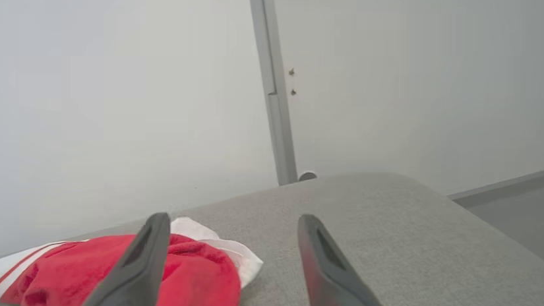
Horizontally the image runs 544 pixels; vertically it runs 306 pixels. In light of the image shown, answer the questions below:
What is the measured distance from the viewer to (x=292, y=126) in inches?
25.35

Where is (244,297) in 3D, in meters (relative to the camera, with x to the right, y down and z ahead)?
(-0.023, 0.122, 0.268)

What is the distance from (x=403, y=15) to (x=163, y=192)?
546mm

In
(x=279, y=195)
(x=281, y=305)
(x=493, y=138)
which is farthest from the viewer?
(x=493, y=138)

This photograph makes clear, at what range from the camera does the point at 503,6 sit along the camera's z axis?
0.694 m

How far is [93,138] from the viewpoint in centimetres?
49.6

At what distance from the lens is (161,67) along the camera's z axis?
49.5 cm

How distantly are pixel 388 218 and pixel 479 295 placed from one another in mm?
111

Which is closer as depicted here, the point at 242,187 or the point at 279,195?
the point at 279,195

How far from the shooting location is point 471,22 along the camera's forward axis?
0.683 metres

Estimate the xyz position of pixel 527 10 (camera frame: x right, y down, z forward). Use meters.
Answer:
(0.511, -0.286, 0.712)

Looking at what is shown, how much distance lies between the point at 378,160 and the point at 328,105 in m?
0.172

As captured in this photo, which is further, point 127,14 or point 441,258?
point 127,14

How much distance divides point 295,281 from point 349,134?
0.449 m

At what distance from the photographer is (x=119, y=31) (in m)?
0.463

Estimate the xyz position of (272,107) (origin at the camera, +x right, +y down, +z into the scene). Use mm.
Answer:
(-1, -82, 600)

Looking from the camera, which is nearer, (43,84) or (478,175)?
(43,84)

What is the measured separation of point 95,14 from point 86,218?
1.104ft

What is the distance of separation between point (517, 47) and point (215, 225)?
0.739 metres

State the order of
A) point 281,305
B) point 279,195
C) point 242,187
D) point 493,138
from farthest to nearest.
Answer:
point 493,138
point 242,187
point 279,195
point 281,305

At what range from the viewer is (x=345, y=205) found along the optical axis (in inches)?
15.08

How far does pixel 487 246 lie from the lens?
30.6 cm

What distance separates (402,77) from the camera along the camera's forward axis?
2.226 ft
